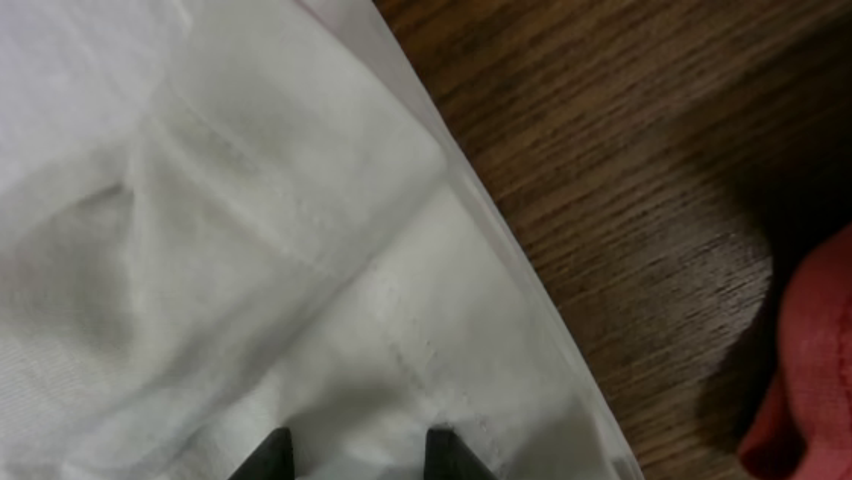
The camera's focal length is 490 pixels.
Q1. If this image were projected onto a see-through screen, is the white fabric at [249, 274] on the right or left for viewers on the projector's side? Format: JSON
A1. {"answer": "left"}

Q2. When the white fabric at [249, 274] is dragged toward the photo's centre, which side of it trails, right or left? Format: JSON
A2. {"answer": "left"}

